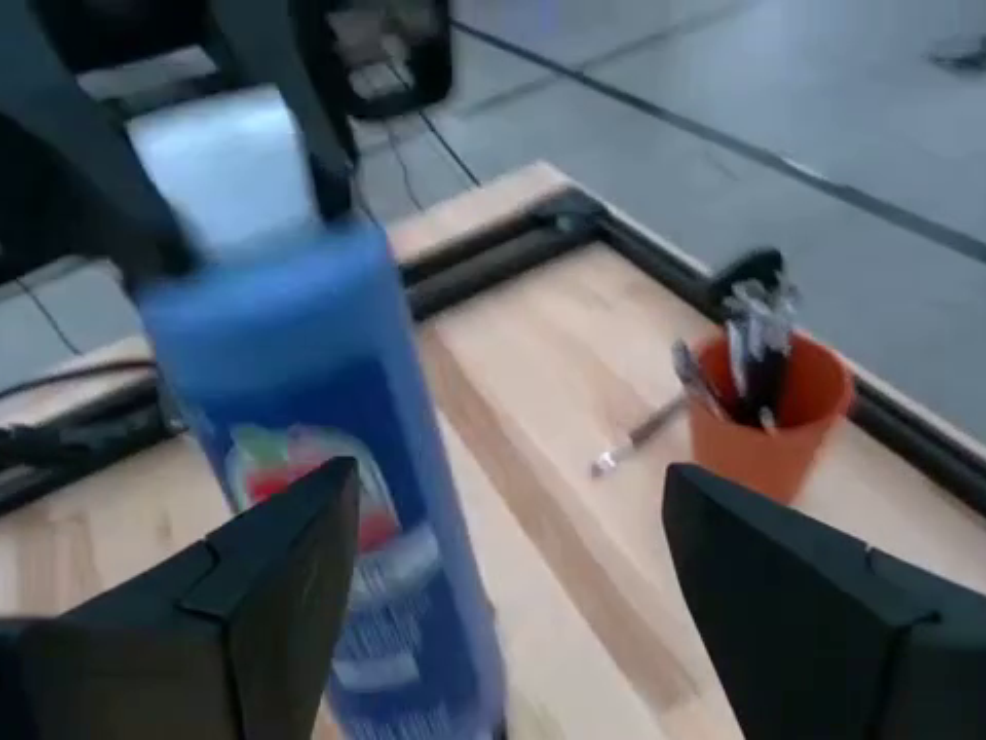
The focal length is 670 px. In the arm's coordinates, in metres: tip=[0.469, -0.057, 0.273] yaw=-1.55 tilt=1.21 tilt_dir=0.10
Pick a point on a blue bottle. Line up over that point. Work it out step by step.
Blue bottle: pixel (317, 430)
Going straight down, the gripper lands: below the image
Offset right in the image ≈ -0.036 m
Offset up in the image ≈ 0.017 m
Image right, in the arm's axes = (cos(yaw), sin(yaw)) = (cos(-1.55), sin(-1.55)) = (0.021, -1.000)
Image up, in the arm's axes = (-sin(yaw), cos(yaw)) = (1.000, 0.021)
Move = offset right × image right + offset up × image up = -0.036 × (0.021, -1.000) + 0.017 × (1.000, 0.021) = (0.016, 0.036) m
Target = tip + move = (0.469, -0.057) + (0.016, 0.036) = (0.485, -0.021) m
Length of the move = √(0.016² + 0.036²) = 0.039 m
Lined up before moving (within 0.02 m)? 0.039 ≥ 0.02, so no
